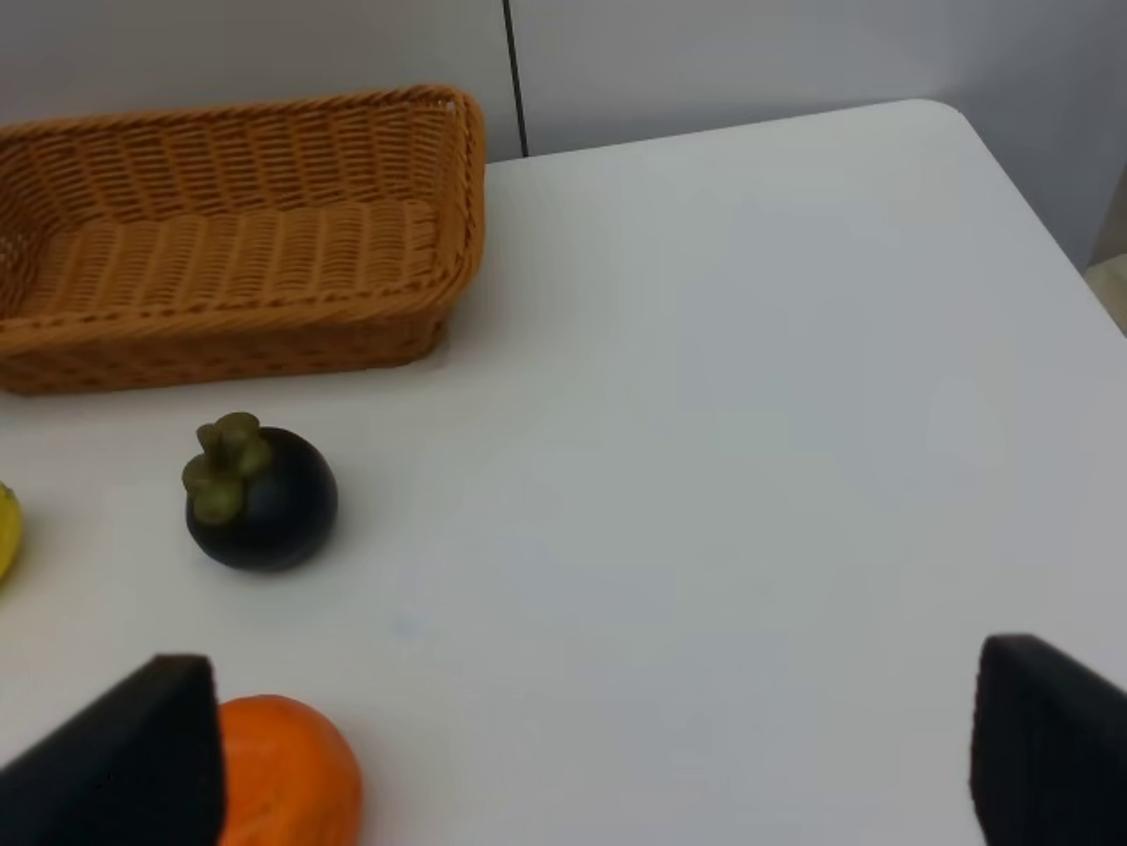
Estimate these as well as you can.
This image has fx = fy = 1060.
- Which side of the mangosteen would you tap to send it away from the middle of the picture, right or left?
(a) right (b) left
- (a) right
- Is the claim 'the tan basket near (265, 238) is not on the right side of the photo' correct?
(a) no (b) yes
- (b) yes
